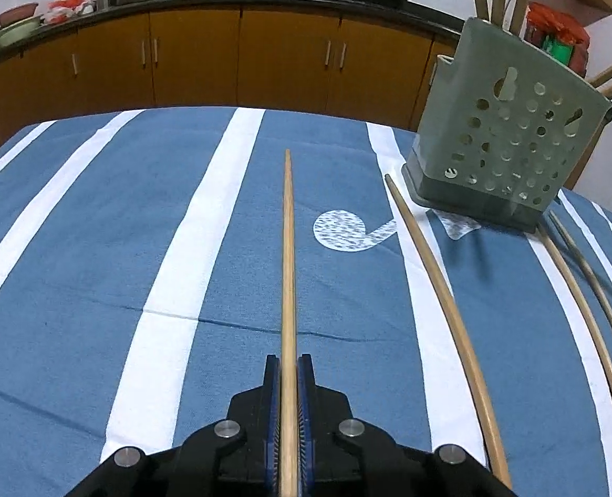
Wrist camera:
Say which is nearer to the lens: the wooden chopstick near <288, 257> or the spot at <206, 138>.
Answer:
The wooden chopstick near <288, 257> is closer to the camera.
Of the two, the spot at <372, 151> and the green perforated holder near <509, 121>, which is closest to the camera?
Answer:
The green perforated holder near <509, 121> is closest.
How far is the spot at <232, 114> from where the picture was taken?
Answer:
The spot at <232, 114> sits about 0.294m away.
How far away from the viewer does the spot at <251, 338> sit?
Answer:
I'd estimate 0.134m.
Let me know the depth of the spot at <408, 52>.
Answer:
Around 1.095m.
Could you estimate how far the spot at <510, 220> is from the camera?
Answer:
I'd estimate 0.234m.
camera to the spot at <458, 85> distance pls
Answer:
0.167m from the camera.
